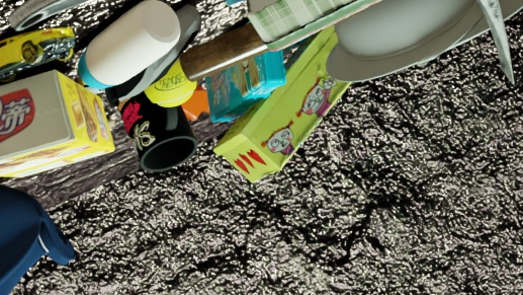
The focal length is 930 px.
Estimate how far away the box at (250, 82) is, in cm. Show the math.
Edge pixels: (208, 104), (286, 63)
Physical span ≈ 11.7 cm
Apparent span = √((286 - 208)² + (104 - 63)²) = 88 px
Depth = focal length · physical span / apparent span = 930 · 11.7 / 88 = 123.6 cm
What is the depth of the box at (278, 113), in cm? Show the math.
Edge pixels: (336, 34), (222, 157)
Physical span ≈ 22.5 cm
Apparent span = √((336 - 222)² + (157 - 34)²) = 168 px
Depth = focal length · physical span / apparent span = 930 · 22.5 / 168 = 124.6 cm
